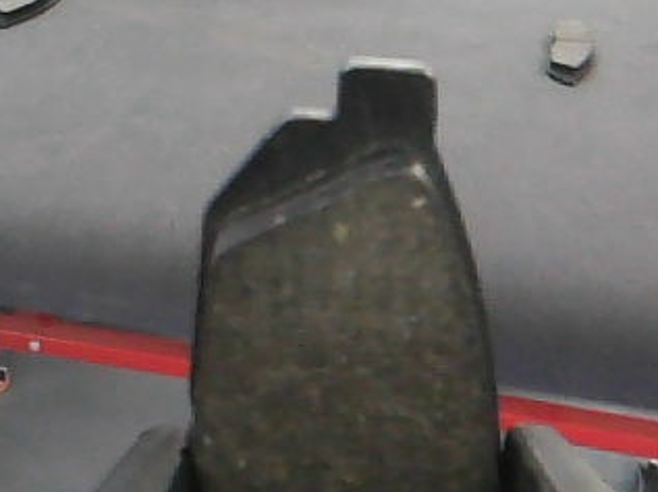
Tell me the distance between the camera and the spot at pixel <600, 252>. Tell me briefly.
Answer: Close to 64.2 cm.
What is the distance between the camera and the spot at pixel <119, 142>? Tell me briefly.
Answer: 76.9 cm.
Depth of the spot at pixel <571, 333> from the viewer? Tell me briefly.
Answer: That's 61.6 cm.
Please estimate how far the spot at pixel <600, 252> lies from the spot at pixel <382, 86>. Tell me briefly.
Answer: Straight line: 55.8 cm.
Depth of the spot at pixel <573, 198> minus depth of the spot at pixel <304, 418>? Tell me briefly.
Answer: Looks like 57.9 cm.
Tell me if the spot at pixel <285, 202> is beyond 20 cm from the camera.
Answer: no
